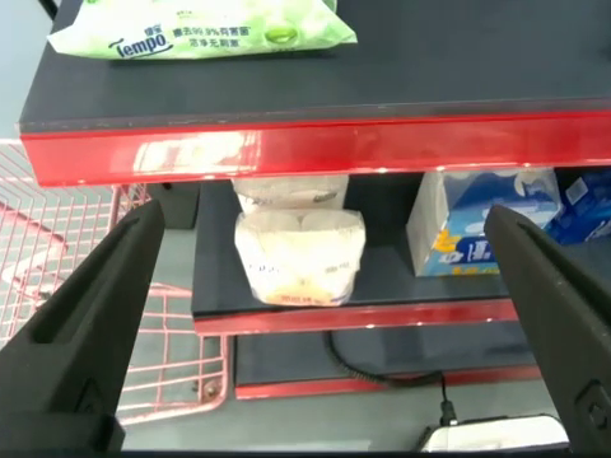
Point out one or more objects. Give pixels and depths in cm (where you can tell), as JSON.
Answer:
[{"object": "blue-and-white box", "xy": [477, 222]}, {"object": "white pack", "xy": [299, 255], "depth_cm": 51.4}]

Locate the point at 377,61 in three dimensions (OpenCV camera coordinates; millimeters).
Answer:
(50, -116, 291)

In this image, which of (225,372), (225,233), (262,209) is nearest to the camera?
(262,209)

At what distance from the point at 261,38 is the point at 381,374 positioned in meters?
0.889

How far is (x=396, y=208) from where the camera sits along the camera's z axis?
0.707m

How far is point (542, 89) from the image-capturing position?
276 millimetres

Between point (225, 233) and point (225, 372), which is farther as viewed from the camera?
point (225, 372)

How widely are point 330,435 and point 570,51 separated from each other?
3.235 ft

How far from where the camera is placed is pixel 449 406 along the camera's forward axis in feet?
2.888

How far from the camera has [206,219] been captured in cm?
69.9

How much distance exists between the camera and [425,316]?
2.165 feet

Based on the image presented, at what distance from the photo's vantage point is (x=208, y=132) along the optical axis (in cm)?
27.4

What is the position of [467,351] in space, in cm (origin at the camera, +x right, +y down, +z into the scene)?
(39.5, 30.0, 101.6)

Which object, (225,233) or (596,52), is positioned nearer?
(596,52)

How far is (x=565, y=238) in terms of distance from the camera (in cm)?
66.3

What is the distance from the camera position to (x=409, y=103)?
0.273 meters

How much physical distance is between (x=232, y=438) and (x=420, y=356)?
20.14 inches

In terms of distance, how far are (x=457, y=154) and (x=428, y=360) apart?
839mm
